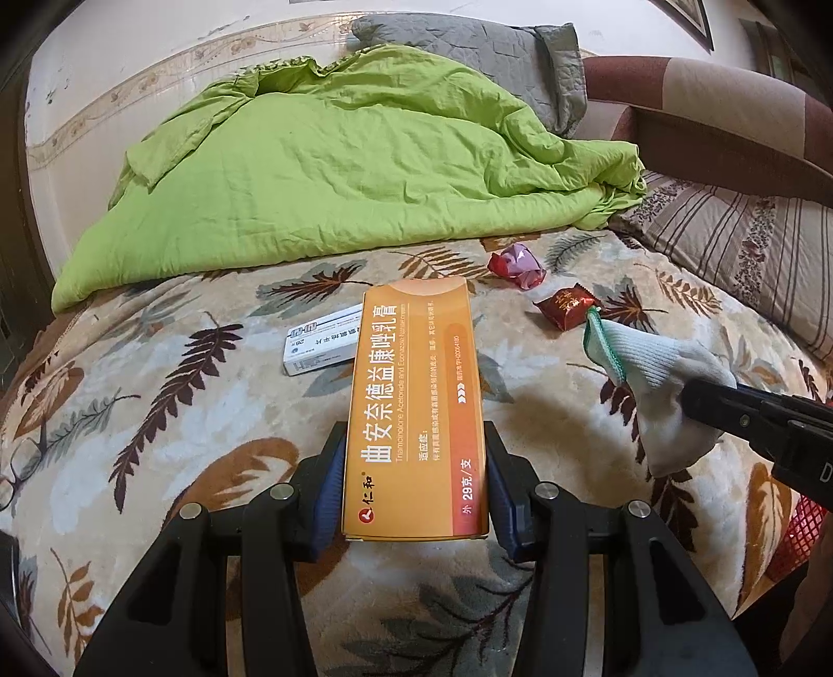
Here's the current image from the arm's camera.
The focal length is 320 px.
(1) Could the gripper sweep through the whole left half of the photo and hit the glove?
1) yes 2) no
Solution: 2
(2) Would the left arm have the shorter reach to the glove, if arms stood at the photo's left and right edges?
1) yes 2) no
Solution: 2
